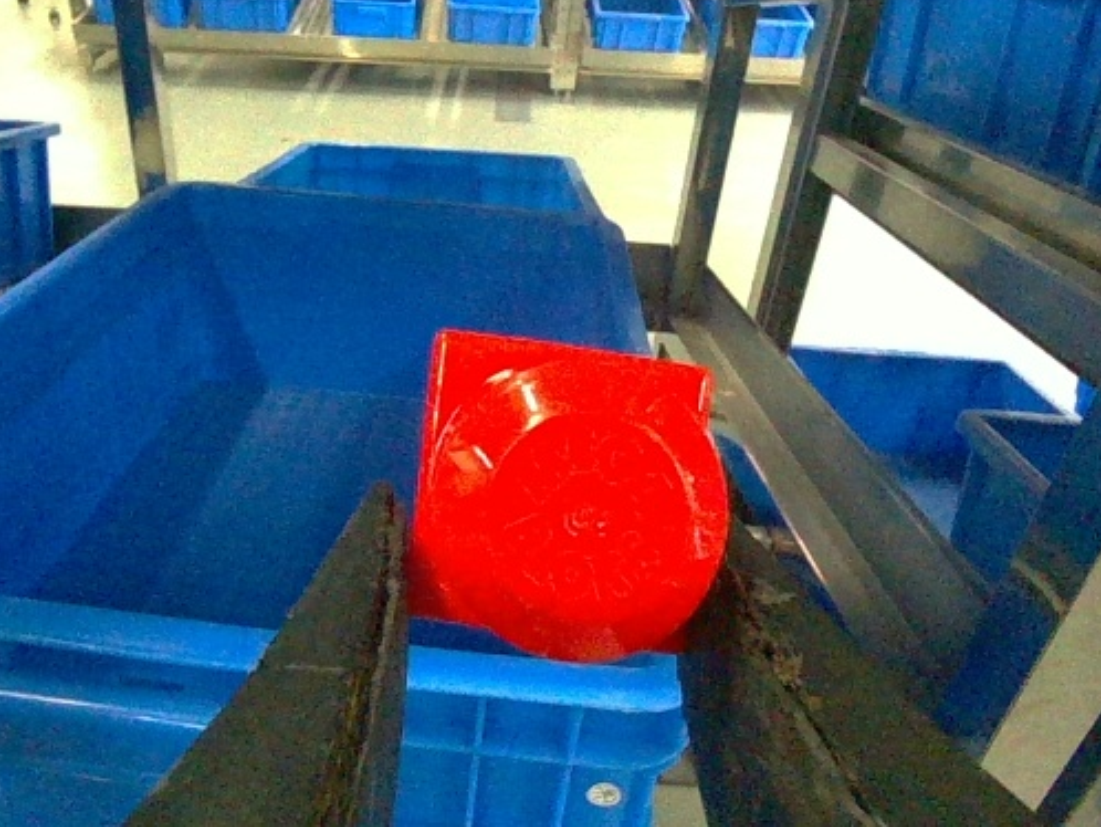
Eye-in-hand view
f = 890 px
What's the actual width across the glossy red plastic stud block at (571, 485)? Measure in centimetres.
approximately 2.9 cm
